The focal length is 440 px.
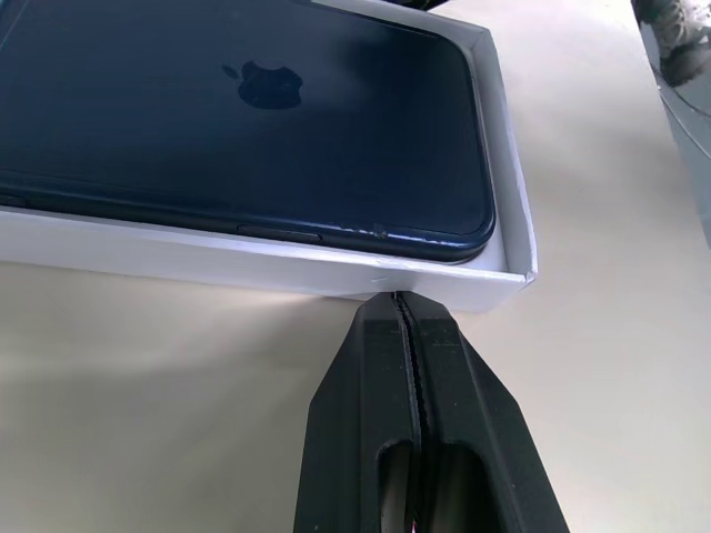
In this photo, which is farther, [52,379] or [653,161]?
[653,161]

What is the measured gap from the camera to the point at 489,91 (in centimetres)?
13.7

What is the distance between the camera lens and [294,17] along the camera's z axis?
0.127m

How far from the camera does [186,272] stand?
0.090 metres

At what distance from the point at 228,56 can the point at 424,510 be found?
0.108 metres

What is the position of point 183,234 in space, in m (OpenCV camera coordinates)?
(-0.032, -0.006, 0.082)

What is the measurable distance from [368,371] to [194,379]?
0.147 feet

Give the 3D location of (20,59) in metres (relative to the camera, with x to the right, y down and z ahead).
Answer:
(-0.074, -0.046, 0.095)

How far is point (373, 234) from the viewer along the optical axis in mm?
99

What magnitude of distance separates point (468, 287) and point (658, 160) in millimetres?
131

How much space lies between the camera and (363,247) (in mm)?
101

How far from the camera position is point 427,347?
0.068 meters

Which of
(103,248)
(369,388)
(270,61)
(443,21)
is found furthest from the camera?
(443,21)

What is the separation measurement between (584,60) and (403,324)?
0.184 m

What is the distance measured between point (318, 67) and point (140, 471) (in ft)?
0.337

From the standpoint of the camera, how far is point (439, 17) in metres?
0.142

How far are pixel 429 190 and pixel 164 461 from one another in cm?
8.1

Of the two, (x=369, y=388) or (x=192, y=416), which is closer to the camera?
(x=369, y=388)

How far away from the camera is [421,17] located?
0.139 metres

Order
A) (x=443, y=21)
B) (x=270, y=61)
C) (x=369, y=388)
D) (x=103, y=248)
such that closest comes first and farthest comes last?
(x=369, y=388), (x=103, y=248), (x=270, y=61), (x=443, y=21)

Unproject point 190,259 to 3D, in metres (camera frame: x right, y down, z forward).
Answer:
(-0.033, -0.002, 0.086)

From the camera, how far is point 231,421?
3.47 inches
